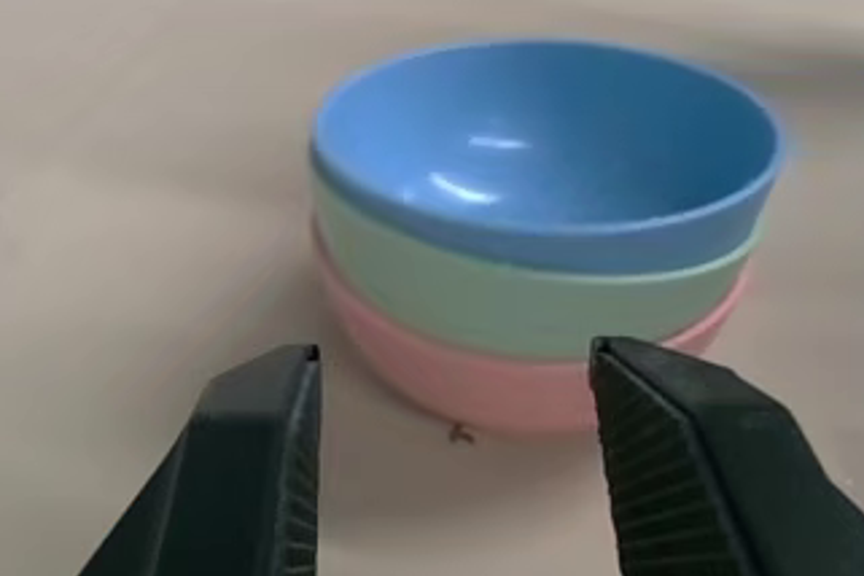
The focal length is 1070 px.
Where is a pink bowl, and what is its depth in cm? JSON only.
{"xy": [477, 388], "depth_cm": 28.6}
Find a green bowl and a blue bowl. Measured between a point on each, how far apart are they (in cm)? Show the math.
Green bowl: pixel (477, 305), depth ≈ 26.9 cm
Blue bowl: pixel (555, 157), depth ≈ 35.4 cm
Difference in the image plane ≈ 5.9 cm
Depth difference = 35.4 - 26.9 = 8.5 cm
Total distance = √(difference in the image plane² + depth difference²) = √(5.9² + 8.5²) = 10.3 cm
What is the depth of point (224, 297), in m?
0.370
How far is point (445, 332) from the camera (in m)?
0.278
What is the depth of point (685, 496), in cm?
7.4
